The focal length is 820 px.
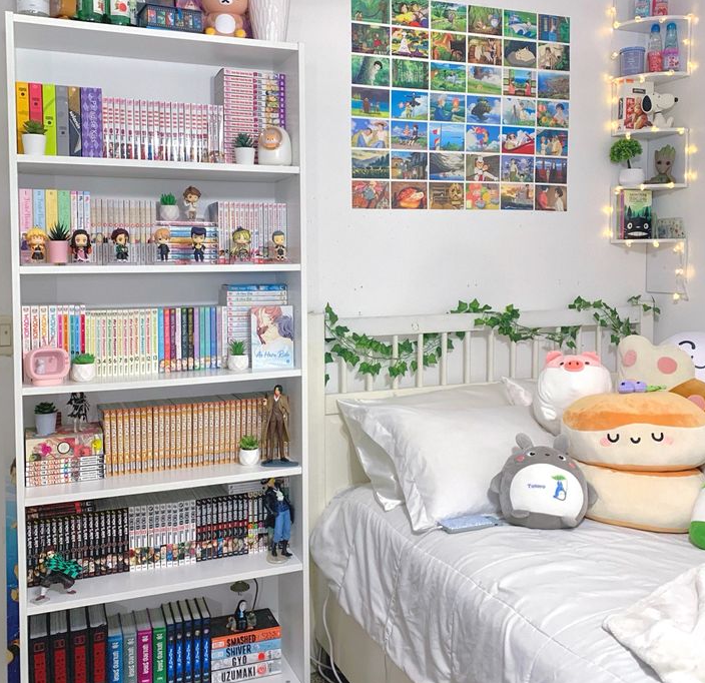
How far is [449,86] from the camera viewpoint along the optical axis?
264 cm

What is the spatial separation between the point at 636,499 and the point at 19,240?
160 centimetres

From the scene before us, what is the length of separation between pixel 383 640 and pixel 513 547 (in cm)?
44

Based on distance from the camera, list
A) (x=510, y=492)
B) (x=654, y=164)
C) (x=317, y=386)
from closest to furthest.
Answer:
(x=510, y=492)
(x=317, y=386)
(x=654, y=164)

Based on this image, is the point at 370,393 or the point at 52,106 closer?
the point at 52,106

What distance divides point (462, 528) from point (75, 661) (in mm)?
1053

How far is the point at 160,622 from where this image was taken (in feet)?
7.42

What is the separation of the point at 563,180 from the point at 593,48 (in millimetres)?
468

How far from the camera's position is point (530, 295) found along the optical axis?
2.81 metres

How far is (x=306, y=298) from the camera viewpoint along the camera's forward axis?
229cm

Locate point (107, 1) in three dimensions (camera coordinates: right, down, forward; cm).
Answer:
(-60, -83, 202)

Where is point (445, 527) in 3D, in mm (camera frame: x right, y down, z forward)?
(224, 450, 1998)

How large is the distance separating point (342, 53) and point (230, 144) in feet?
1.71

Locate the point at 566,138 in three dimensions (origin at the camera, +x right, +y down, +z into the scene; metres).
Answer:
(0.73, -0.70, 2.83)

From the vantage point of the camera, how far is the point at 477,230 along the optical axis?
271 centimetres

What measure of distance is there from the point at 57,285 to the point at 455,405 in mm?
1152

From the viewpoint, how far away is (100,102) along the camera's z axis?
206 centimetres

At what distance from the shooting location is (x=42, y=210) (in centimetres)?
203

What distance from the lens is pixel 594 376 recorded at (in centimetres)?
220

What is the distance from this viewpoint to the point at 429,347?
105 inches

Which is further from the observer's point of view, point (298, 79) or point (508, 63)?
point (508, 63)

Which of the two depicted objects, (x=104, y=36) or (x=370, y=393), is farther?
(x=370, y=393)

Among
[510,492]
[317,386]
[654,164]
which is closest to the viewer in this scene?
[510,492]
